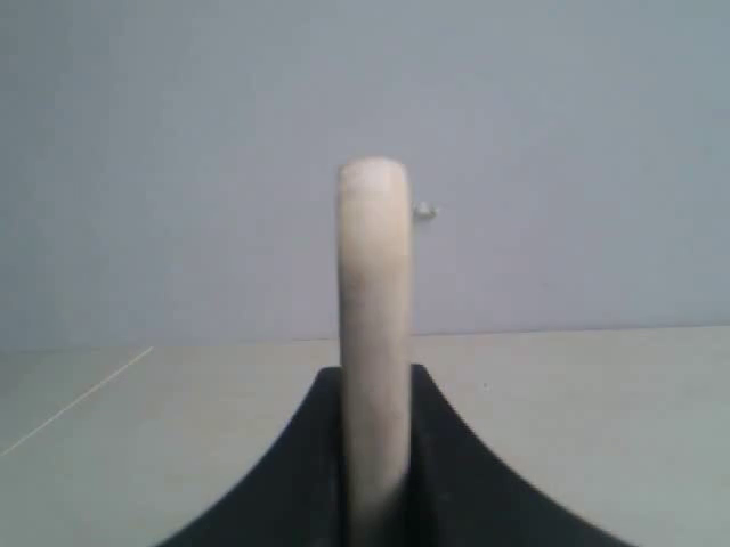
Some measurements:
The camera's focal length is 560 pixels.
Q: distance from point [558, 256] to point [692, 440]? Answer in centimeters.
A: 16.7
Q: Depth of point [558, 256] from the viewer? Answer in centimeters.
A: 45.0
Q: What's the depth to point [244, 382]? Answer in centimeters.
A: 60.5
Q: Which is closer to where the photo was taken from, point [699, 187] or point [422, 504]?
A: point [422, 504]
Q: how much further back is point [684, 318] compared to point [692, 440]
Answer in centimeters.
A: 9.9
